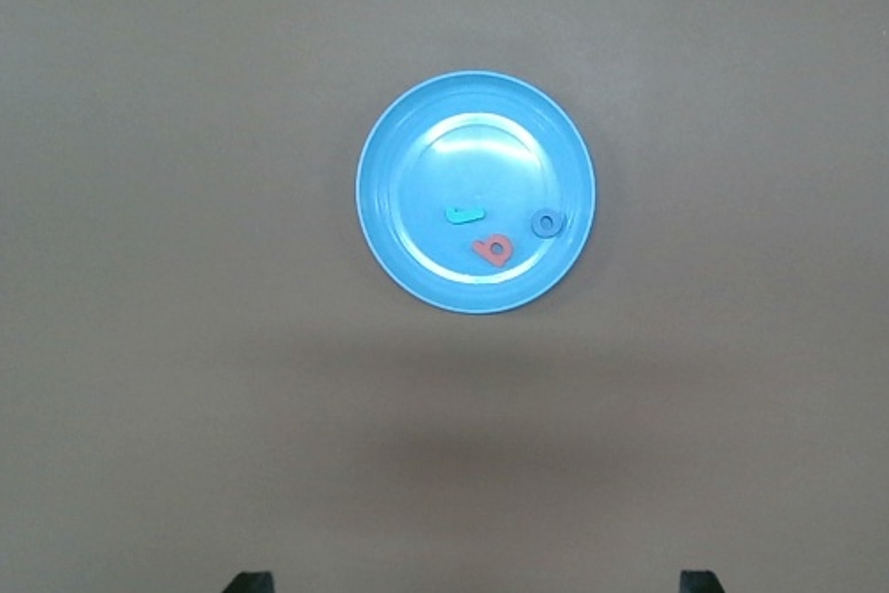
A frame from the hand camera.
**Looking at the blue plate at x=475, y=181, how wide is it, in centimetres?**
20 centimetres.

